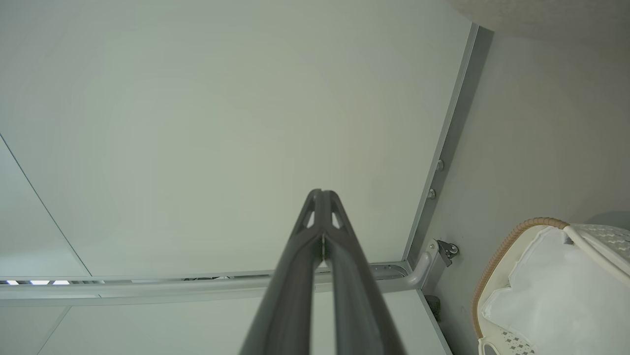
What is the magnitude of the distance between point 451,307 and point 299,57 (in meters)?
0.877

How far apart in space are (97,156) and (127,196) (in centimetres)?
13.3

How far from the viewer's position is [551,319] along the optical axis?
389 mm

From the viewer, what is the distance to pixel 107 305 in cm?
70.2

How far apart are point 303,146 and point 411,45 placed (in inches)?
14.21

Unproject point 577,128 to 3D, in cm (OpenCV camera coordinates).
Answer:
(46.0, -8.5, 40.2)

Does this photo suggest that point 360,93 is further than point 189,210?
No

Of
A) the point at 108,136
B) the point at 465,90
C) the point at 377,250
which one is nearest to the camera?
the point at 108,136

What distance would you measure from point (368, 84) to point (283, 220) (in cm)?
48.5

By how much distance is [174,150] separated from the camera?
63.4 centimetres

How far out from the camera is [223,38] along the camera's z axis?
530 millimetres

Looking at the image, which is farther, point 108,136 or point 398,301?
point 398,301

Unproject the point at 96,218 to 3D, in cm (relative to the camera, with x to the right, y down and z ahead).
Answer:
(-66.3, 12.7, 70.6)

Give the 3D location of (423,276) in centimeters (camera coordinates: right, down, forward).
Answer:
(35.4, 32.7, 78.5)

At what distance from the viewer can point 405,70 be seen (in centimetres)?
59.2

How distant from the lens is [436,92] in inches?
24.56

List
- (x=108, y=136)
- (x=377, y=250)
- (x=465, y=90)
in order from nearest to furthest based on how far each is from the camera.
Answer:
(x=108, y=136) < (x=465, y=90) < (x=377, y=250)

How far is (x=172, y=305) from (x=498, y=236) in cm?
93.0

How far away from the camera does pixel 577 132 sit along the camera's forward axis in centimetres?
40.0

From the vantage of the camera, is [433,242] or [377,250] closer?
[433,242]

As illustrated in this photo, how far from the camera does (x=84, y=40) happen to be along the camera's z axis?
0.494m

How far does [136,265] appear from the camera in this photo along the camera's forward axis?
2.713 feet

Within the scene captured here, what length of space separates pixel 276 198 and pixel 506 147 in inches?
24.23
